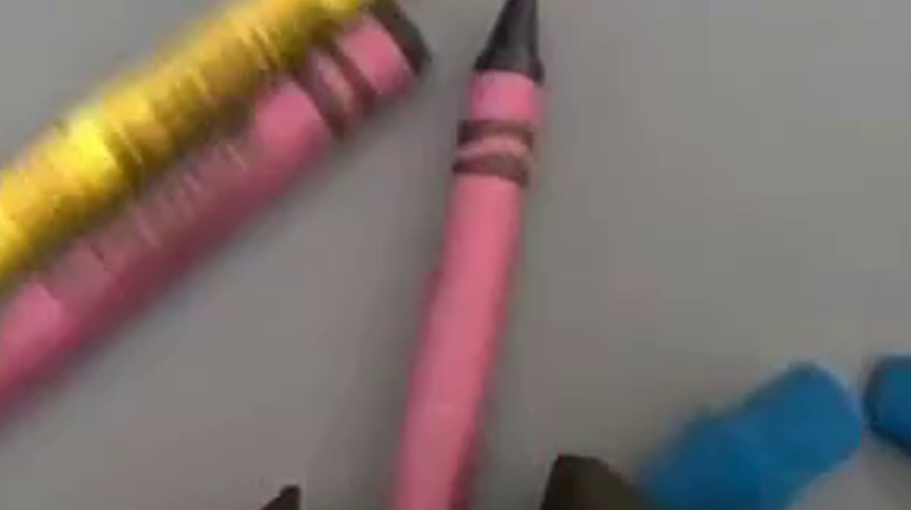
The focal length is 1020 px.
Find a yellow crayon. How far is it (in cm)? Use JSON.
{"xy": [137, 114], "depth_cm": 10.7}
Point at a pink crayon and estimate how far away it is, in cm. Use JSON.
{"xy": [439, 398], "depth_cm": 10.2}
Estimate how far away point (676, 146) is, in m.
0.11
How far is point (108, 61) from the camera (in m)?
0.11
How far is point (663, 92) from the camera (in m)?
0.11
